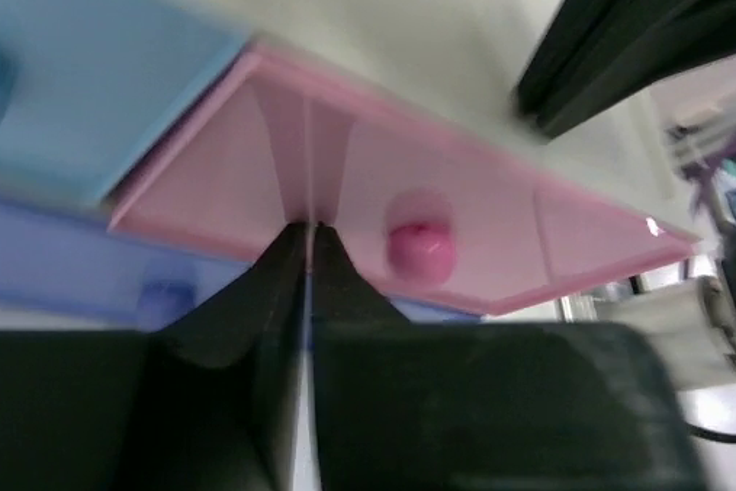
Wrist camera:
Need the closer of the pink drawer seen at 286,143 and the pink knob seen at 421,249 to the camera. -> pink drawer
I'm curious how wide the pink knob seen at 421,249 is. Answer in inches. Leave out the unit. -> 0.7
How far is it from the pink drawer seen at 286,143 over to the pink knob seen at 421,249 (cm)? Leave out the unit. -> 5.6
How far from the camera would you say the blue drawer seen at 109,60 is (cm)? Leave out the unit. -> 9.5
